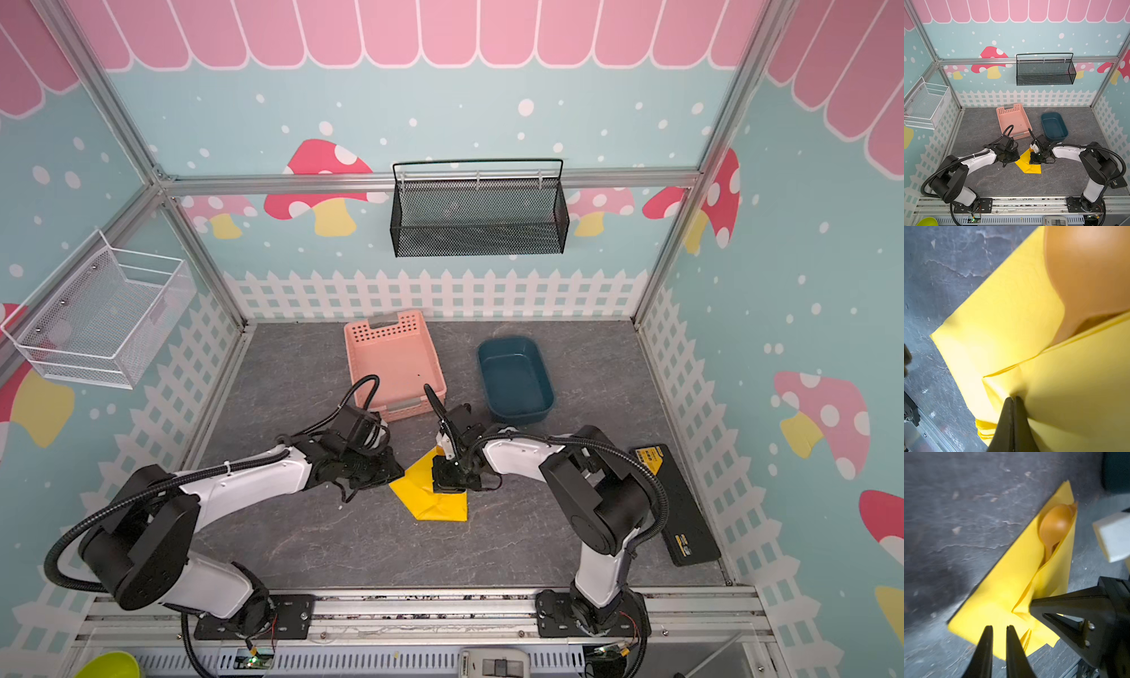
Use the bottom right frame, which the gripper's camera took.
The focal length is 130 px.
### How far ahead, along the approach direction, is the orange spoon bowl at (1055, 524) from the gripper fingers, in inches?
roughly 3.3 in

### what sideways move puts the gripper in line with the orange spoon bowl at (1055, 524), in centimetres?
right by 6.6 cm

